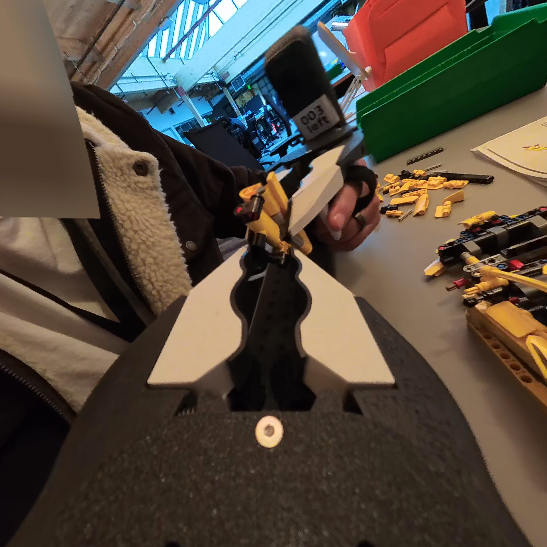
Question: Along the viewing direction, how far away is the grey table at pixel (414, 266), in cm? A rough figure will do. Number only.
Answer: 26

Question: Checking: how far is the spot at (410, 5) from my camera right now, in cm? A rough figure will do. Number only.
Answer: 70

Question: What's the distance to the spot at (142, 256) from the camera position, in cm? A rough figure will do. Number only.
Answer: 22

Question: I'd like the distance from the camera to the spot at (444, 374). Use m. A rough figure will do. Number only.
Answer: 0.17

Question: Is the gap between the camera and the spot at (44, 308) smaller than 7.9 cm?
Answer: no

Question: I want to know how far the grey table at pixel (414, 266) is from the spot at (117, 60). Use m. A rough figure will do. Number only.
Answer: 6.30

